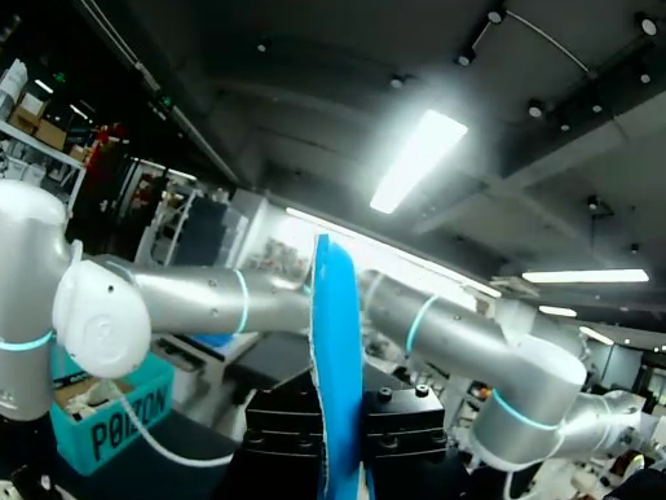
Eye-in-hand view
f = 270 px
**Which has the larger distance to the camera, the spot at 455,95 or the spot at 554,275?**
When the spot at 455,95 and the spot at 554,275 are compared by camera distance, the farther is the spot at 554,275.

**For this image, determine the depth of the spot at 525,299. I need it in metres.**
The range from the camera to the spot at 525,299 is 4.72 m.

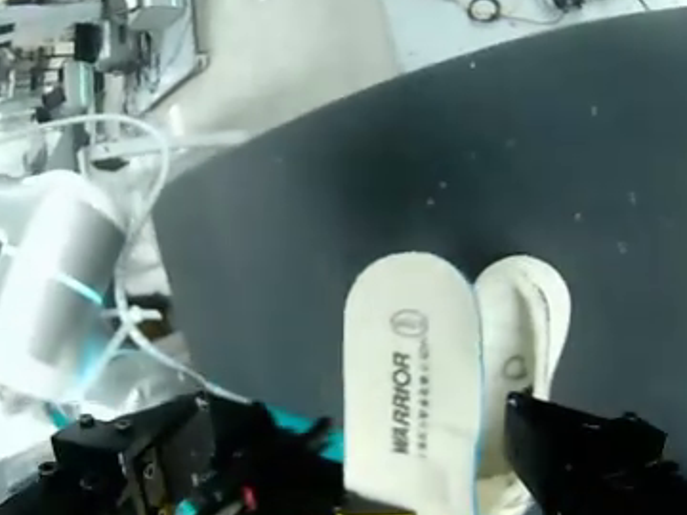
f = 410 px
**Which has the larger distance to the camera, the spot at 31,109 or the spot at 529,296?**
When the spot at 31,109 and the spot at 529,296 are compared by camera distance, the farther is the spot at 31,109.

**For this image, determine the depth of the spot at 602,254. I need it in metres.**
The range from the camera to the spot at 602,254 is 0.25 m.

